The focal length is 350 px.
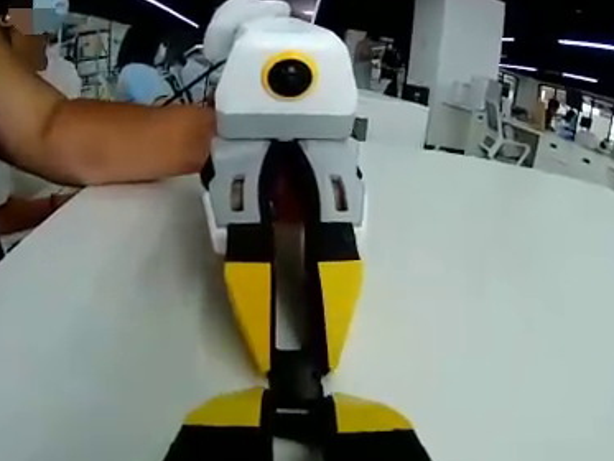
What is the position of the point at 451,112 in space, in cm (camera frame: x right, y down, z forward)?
(191.1, -157.0, 416.2)

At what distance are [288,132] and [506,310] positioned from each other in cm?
17.6

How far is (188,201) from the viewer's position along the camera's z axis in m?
0.319

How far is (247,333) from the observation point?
14.7cm

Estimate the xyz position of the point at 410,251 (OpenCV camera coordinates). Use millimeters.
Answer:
(81, 16, 265)

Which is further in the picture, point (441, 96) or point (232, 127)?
point (441, 96)

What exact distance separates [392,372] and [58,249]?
0.249 m

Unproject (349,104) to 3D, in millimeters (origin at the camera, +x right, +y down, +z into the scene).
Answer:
(21, -63, 165)

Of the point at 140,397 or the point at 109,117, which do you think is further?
the point at 109,117

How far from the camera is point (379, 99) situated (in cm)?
199.1

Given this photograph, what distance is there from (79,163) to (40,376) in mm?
262

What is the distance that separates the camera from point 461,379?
0.148m

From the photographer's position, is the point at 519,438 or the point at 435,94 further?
the point at 435,94

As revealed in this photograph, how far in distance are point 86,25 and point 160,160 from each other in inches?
243.59

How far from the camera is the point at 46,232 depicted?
0.241 meters

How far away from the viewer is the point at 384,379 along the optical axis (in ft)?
0.484

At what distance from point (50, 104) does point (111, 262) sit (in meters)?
0.235

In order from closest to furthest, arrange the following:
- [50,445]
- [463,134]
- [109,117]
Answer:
[50,445] → [109,117] → [463,134]

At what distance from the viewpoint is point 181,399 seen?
127mm

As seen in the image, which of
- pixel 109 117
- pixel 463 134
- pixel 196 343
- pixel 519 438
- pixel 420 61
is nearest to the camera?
pixel 519 438

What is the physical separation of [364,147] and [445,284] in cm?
42.5

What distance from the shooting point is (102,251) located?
0.225m

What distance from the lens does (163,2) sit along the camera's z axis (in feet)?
16.230
